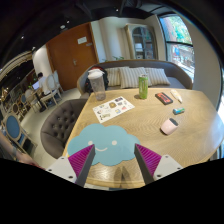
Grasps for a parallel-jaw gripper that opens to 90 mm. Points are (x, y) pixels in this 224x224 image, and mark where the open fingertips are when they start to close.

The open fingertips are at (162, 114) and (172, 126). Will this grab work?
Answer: No

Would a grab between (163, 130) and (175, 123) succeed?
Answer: No

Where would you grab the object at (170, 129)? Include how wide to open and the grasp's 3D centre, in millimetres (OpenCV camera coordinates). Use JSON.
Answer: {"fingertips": [[164, 120], [175, 133]], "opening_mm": 88, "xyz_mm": [263, 70, 332]}

